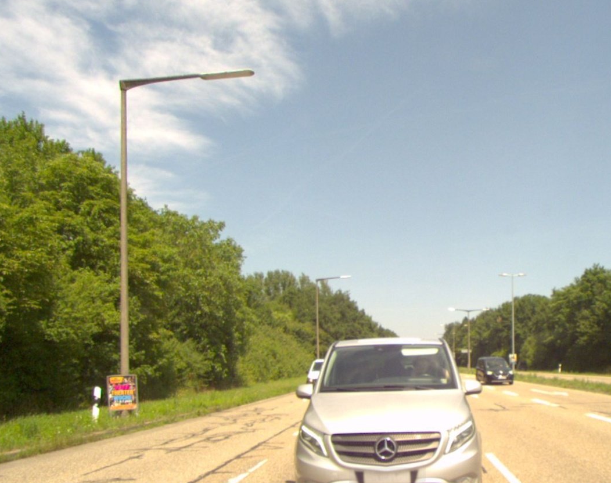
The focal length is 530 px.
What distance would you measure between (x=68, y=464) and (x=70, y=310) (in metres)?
8.84

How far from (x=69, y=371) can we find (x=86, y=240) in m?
4.68

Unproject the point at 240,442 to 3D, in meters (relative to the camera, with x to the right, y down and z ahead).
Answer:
(-1.36, 4.26, 11.12)

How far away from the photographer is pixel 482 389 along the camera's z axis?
26359 mm

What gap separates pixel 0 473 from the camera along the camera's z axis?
8853 mm

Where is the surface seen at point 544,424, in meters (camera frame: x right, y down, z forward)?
(5.93, 4.39, 11.74)

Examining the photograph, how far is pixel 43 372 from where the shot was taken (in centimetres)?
1835

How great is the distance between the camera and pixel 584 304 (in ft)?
194

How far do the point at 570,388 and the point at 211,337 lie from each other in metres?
21.2

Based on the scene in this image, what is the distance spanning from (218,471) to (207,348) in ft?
82.5

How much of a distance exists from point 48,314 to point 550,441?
14.4 metres

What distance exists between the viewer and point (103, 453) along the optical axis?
10408 mm

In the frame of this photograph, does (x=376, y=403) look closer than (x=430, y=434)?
No

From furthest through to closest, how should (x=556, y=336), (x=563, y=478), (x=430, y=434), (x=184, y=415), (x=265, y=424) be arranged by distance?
1. (x=556, y=336)
2. (x=184, y=415)
3. (x=265, y=424)
4. (x=563, y=478)
5. (x=430, y=434)

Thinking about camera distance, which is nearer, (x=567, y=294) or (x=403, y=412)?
(x=403, y=412)

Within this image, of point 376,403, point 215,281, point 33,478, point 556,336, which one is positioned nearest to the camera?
point 376,403

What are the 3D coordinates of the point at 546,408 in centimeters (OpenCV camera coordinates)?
(773, 521, 1526)

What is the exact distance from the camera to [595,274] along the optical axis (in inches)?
2399

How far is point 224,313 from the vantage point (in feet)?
107

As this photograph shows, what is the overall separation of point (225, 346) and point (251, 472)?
24870 mm

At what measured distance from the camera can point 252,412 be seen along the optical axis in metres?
18.3

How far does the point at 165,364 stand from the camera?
23.2 meters

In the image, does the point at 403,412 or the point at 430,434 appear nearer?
the point at 430,434
